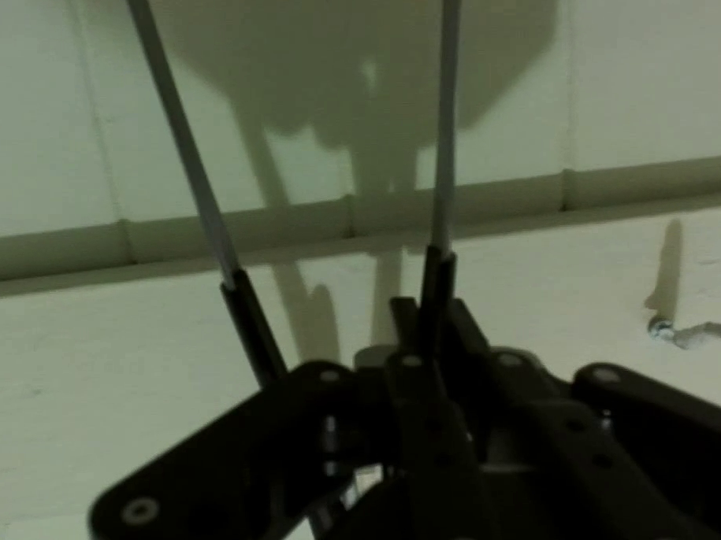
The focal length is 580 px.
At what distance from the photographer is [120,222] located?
207 mm

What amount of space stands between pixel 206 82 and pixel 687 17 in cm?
17.1

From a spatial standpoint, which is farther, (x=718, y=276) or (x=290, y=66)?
(x=718, y=276)

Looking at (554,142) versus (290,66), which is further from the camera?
(554,142)

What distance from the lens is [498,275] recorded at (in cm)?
21.2

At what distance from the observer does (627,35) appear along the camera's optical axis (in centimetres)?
21.3

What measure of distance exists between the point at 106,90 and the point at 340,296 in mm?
108

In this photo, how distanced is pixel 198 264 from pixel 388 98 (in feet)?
0.296

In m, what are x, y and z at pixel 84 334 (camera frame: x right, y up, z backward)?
(-0.097, -0.023, -0.196)

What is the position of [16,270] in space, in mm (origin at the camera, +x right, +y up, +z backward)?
(-128, 0, -206)

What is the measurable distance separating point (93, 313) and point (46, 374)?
29 mm

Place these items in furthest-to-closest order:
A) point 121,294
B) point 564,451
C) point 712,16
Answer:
point 712,16 > point 121,294 > point 564,451

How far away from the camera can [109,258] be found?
210 millimetres

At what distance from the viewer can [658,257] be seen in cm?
21.8

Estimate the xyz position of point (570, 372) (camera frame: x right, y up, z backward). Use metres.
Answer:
(0.080, -0.039, -0.227)

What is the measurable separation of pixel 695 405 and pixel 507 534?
5.6 cm

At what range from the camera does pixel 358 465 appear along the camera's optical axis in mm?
126

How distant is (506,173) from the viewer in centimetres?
22.2

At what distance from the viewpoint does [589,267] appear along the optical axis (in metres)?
0.215

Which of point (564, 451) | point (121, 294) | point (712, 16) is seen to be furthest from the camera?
point (712, 16)

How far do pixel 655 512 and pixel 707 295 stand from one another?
0.173 metres

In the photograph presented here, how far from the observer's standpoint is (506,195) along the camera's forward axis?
0.736 ft

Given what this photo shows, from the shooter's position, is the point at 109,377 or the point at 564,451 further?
the point at 109,377
